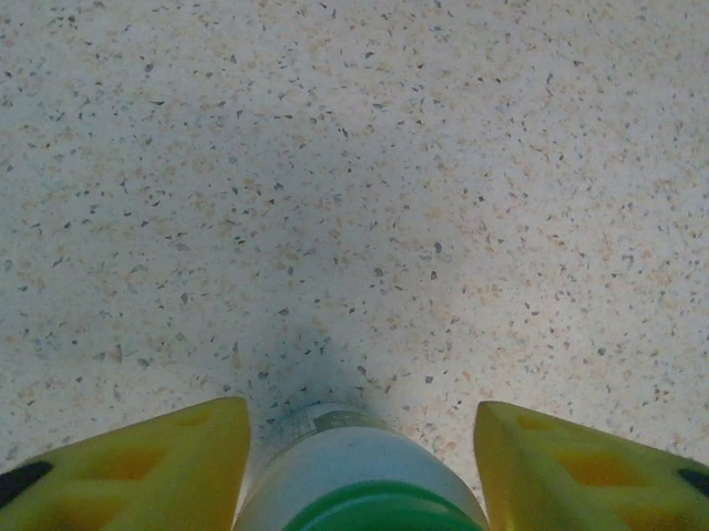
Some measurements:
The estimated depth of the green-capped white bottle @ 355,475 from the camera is 8.7 centimeters.
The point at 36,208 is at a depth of 15.6 centimeters.
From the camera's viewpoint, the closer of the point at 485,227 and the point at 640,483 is the point at 640,483.
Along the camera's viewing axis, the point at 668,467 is 6.3 centimeters out.
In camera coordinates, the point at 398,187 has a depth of 17.8 centimeters.
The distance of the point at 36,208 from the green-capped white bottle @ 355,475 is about 15.0 centimeters.
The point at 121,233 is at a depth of 15.8 centimeters.
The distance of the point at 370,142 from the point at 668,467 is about 14.9 centimeters.
